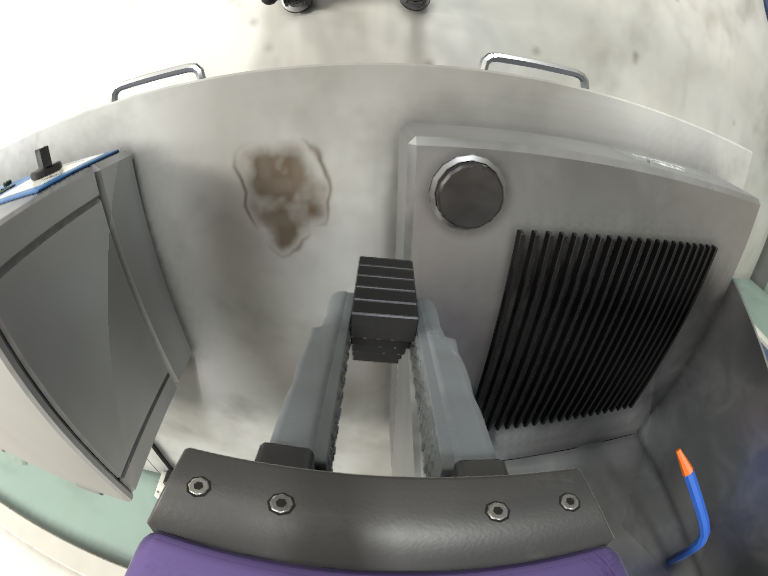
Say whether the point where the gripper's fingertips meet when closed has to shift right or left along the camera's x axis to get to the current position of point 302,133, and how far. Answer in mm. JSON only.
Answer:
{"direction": "left", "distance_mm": 66}

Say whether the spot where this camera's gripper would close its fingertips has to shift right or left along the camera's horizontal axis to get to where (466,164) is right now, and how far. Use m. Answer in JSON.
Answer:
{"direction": "right", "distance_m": 0.051}

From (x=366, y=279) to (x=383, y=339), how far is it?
2.8cm

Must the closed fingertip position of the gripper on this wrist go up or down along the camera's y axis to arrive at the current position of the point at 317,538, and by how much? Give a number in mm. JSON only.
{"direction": "down", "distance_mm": 28}

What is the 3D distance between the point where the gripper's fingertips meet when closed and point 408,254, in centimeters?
8.7

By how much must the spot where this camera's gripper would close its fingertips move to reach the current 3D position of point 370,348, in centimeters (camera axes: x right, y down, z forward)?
(-0.5, 1.7, -0.8)

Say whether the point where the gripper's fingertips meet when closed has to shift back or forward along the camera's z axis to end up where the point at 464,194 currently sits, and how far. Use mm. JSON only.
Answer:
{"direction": "forward", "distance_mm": 41}

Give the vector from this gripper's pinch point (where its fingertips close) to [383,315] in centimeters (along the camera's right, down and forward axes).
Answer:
(0.1, -0.1, -4.0)

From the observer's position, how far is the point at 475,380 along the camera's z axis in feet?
1.05

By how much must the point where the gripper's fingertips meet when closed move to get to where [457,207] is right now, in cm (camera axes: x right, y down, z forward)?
(4.7, -6.1, 4.6)

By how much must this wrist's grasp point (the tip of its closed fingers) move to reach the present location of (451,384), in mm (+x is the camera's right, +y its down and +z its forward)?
(22, 18, -66)

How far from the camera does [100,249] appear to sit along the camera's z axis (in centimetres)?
22.5

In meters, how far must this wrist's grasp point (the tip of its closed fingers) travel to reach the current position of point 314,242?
0.18

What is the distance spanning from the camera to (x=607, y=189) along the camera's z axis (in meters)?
0.22

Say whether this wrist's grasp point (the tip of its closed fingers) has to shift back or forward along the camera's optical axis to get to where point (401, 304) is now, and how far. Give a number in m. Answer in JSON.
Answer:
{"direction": "back", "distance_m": 0.034}

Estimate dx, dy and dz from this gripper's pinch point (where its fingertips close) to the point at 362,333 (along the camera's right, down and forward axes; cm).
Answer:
(-0.7, 0.6, -3.6)

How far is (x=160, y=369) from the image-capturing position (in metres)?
0.32

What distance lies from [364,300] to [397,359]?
66 millimetres

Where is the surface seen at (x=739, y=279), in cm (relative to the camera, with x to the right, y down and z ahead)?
(226.6, -5.4, 142.3)
